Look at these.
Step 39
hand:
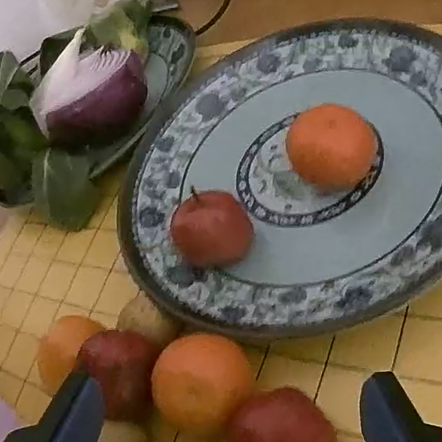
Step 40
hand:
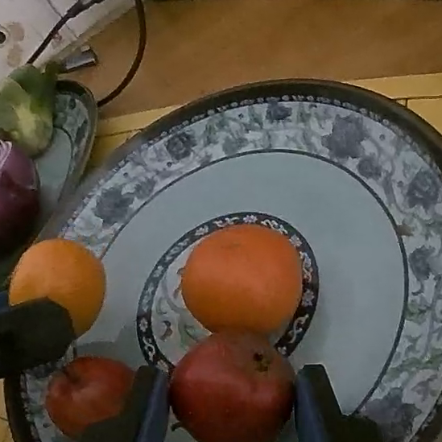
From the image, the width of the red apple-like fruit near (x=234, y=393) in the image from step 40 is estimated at 30 millimetres.
